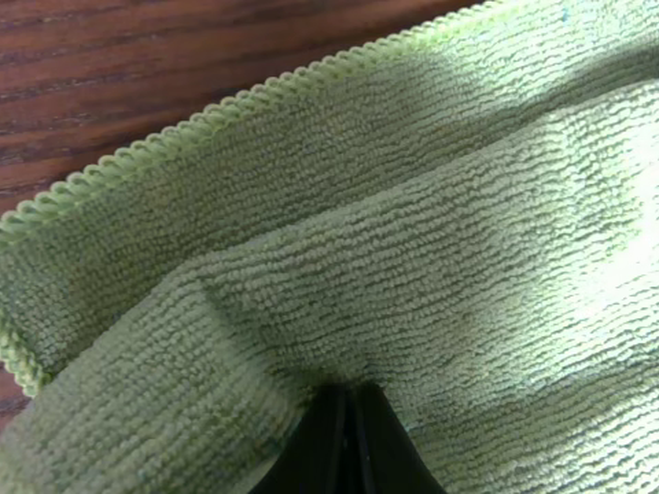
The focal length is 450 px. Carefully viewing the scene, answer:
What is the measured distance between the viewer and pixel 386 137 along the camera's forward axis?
93 millimetres

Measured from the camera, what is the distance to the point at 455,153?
0.311 ft

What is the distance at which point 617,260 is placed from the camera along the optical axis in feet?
0.301

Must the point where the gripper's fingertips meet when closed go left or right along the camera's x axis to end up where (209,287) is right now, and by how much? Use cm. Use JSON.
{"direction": "left", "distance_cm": 2.4}

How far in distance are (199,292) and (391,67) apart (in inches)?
2.37

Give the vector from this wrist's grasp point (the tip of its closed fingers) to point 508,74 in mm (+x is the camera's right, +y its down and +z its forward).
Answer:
(37, -72, 1)

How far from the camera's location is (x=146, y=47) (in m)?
0.091

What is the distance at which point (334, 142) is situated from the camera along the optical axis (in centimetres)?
9.2

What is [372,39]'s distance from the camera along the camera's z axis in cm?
9.6

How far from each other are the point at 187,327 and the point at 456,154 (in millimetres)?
64

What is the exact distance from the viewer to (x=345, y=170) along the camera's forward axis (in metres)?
0.092

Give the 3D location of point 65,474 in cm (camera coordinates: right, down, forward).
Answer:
(-4.0, 3.4, 6.8)

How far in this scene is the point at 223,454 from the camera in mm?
76

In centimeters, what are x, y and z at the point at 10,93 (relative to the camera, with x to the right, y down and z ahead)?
(-6.1, -2.9, 8.7)

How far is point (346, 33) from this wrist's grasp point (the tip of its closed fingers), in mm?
80

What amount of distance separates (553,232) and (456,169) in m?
0.024

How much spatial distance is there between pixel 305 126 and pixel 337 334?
0.042 m

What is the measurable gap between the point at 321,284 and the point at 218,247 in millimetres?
22

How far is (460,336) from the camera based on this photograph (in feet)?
0.292

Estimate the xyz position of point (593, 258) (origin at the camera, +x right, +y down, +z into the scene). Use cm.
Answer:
(5.5, 0.2, 9.1)

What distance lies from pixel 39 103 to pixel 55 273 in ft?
0.111
